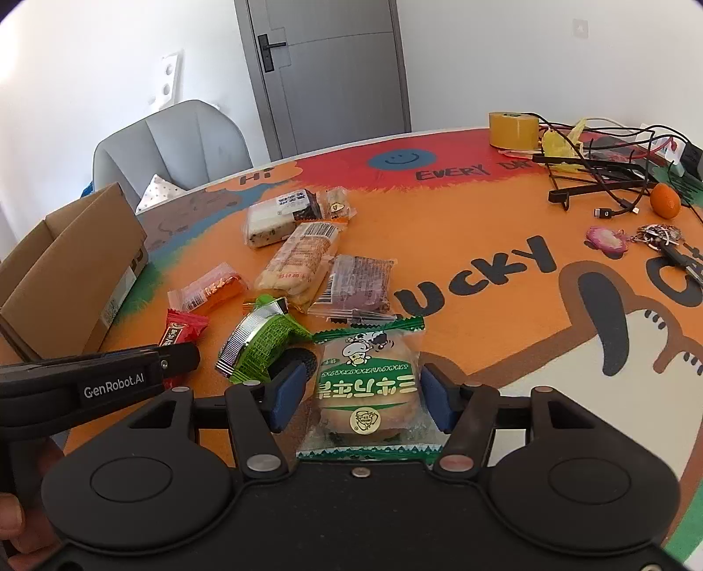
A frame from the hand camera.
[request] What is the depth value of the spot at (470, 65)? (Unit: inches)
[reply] Depth: 39.2 inches.
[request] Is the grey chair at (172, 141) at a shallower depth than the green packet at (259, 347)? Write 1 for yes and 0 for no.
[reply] 0
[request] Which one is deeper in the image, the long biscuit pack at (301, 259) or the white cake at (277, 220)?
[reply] The white cake, by depth.
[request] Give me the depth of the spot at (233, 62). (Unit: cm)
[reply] I'd estimate 136.6 centimetres.
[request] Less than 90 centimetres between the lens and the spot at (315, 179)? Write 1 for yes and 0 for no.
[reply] 1
